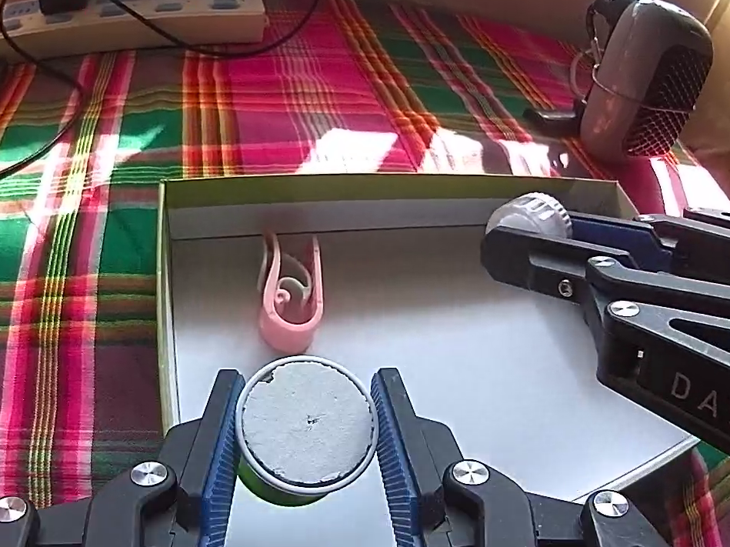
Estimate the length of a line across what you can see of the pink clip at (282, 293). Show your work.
True size ~ 2.3 cm
Edge pixels: (260, 293), (322, 294)
Size in pixels = sqrt((322 - 260)**2 + (294 - 293)**2) = 62 px
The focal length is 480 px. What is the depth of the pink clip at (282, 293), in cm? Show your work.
Distance from the camera = focal length * true size / size in pixels = 480 * 2.3 / 62 = 17.8 cm
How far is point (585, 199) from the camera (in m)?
0.229
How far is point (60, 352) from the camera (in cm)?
16.3
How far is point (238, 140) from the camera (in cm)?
24.7
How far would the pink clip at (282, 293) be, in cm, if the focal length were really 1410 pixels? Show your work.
Distance from the camera = focal length * true size / size in pixels = 1410 * 2.3 / 62 = 52.3 cm
